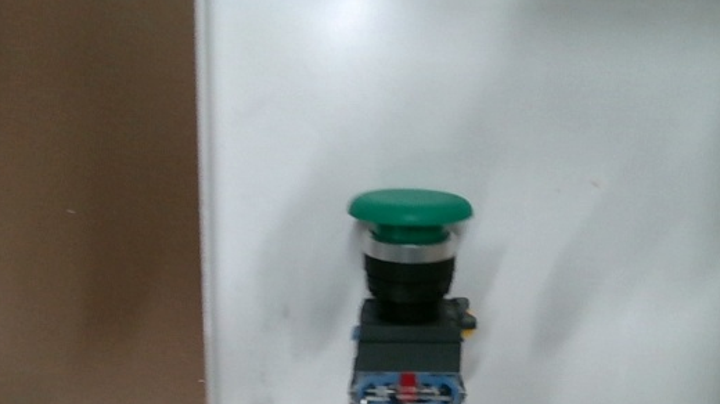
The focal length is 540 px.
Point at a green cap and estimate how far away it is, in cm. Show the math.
Pixel: (399, 215)
Endpoints: (355, 217), (468, 217)
Apparent size = 468 − 355 = 113 px
True size ≈ 4.3 cm
Distance from the camera = focal length × true size ÷ apparent size = 540 × 4.3 ÷ 113 = 20.5 cm
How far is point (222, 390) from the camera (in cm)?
24.3
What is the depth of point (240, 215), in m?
0.228
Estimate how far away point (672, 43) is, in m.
0.214
